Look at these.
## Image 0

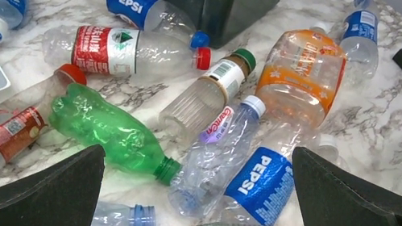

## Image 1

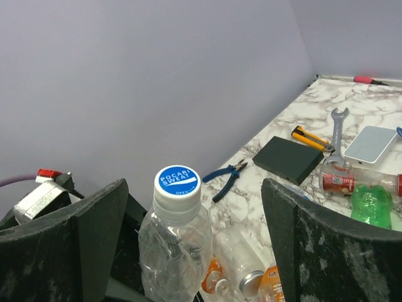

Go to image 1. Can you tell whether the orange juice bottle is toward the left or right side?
Right
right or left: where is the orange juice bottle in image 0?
Right
